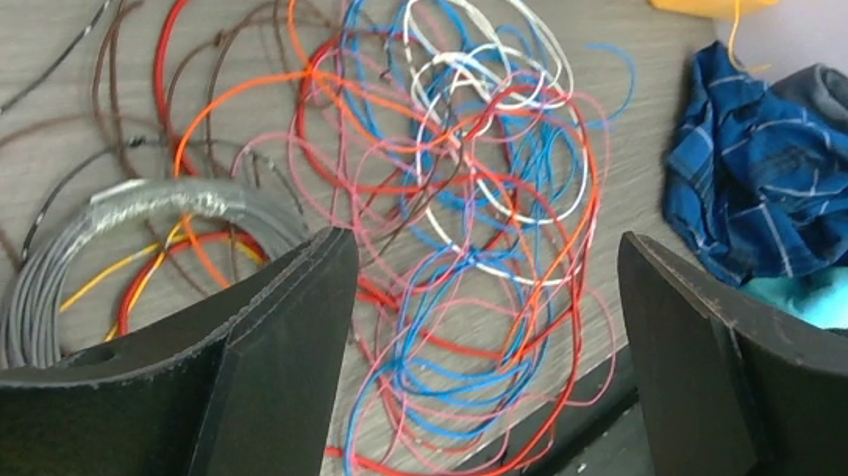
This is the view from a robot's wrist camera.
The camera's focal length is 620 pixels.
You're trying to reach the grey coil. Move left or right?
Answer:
Left
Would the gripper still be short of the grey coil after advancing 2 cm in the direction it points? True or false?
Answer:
False
